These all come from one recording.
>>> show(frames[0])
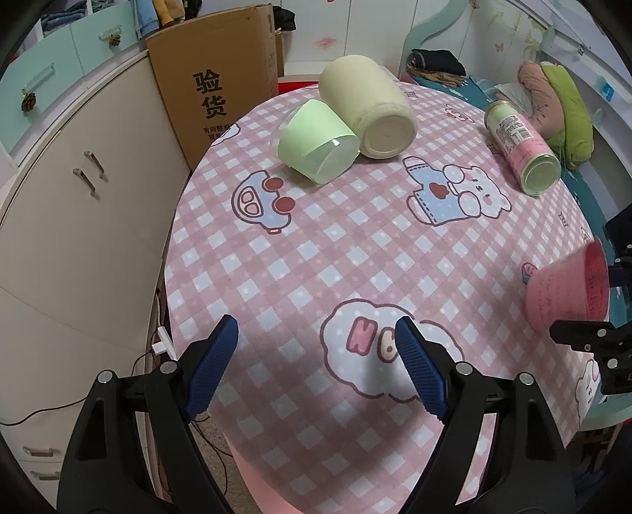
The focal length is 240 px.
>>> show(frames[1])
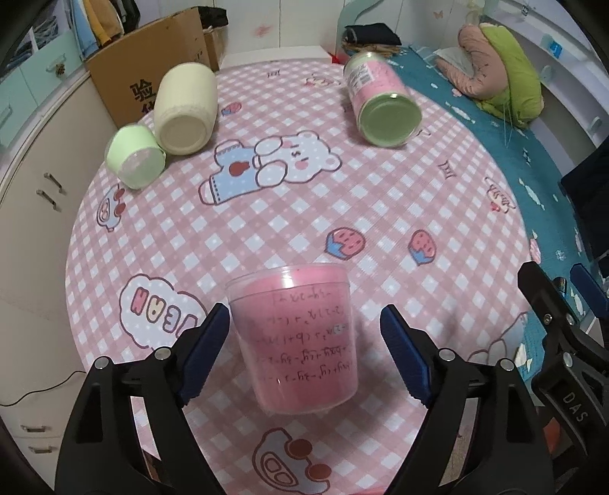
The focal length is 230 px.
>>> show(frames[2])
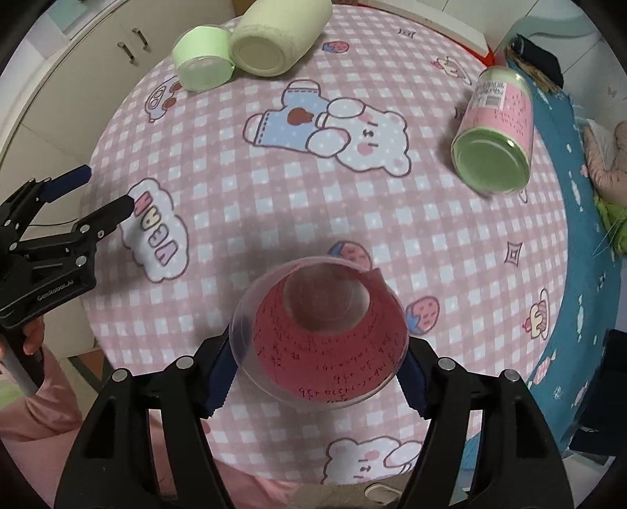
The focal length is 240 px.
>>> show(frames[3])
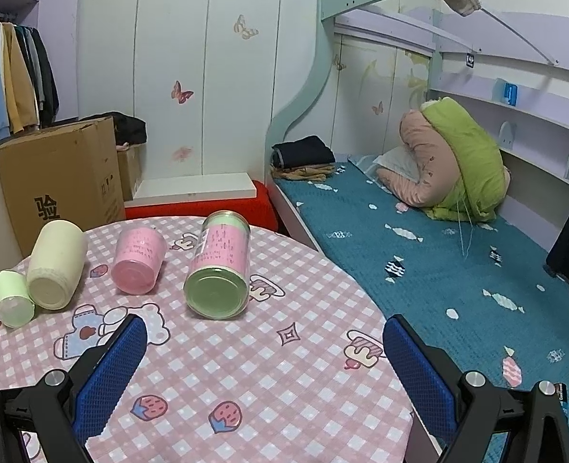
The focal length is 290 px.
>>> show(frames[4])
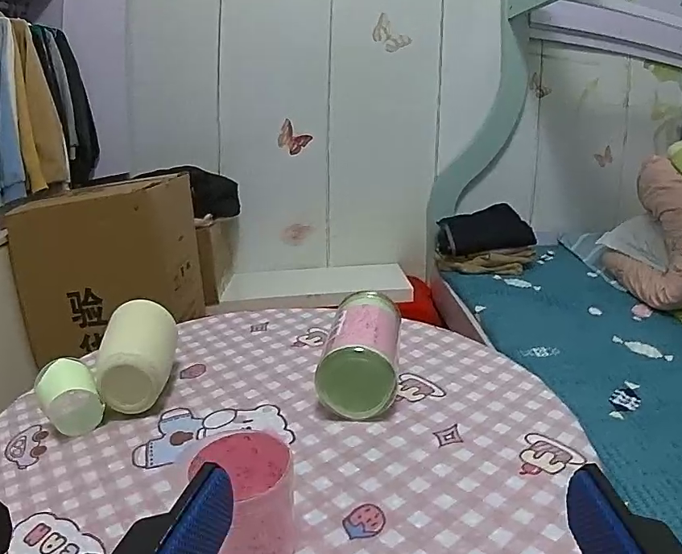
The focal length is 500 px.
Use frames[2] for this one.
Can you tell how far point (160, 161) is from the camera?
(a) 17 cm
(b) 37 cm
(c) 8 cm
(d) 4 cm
a
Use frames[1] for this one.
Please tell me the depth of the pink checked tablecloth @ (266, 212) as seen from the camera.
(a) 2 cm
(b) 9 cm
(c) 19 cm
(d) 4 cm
c
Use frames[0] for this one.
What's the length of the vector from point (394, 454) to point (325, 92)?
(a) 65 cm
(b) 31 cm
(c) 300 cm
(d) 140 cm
b
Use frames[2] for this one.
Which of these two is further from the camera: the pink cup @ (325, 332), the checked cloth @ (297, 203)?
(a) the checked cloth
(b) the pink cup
a
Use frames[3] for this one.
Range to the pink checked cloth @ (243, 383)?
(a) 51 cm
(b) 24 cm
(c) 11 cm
b
